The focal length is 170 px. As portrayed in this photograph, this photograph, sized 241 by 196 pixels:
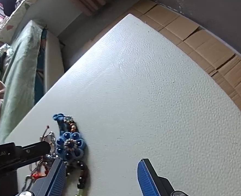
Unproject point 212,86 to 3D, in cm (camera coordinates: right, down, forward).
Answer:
(8.3, -1.3, 13.4)

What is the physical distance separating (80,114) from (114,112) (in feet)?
0.201

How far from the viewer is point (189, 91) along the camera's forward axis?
5.76 inches

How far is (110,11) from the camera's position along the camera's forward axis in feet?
4.587

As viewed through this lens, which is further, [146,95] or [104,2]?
[104,2]

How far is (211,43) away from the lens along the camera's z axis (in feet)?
2.182

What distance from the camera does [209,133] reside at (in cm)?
11.8

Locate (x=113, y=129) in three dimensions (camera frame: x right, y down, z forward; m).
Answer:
(-0.007, 0.034, 0.181)

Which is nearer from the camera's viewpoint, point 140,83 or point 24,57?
point 140,83

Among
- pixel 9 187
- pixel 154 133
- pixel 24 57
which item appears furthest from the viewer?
pixel 24 57

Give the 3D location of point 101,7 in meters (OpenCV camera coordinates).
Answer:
(-0.170, -0.957, 1.567)

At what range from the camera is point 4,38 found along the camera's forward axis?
54.83 inches

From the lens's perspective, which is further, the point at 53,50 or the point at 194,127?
the point at 53,50

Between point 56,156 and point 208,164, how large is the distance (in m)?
0.189

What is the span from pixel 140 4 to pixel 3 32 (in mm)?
1361

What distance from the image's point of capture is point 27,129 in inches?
12.18

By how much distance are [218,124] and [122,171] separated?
98 mm

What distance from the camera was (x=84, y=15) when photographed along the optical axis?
5.193 feet

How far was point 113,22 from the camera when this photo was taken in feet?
4.111

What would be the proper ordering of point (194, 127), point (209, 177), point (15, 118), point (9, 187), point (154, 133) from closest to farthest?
point (209, 177)
point (194, 127)
point (154, 133)
point (9, 187)
point (15, 118)

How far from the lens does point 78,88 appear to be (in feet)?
0.854

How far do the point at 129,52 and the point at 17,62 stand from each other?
2.476ft

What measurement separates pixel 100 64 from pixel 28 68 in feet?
2.144
